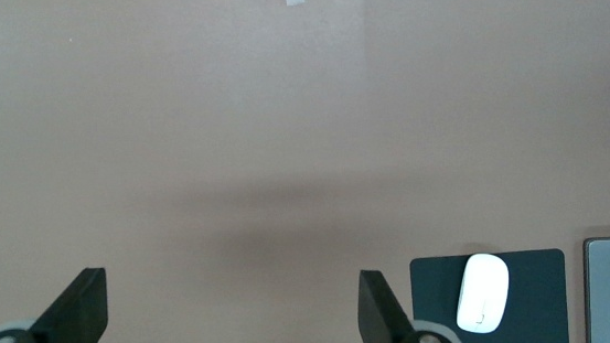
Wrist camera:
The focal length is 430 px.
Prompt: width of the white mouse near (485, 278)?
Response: 59 mm

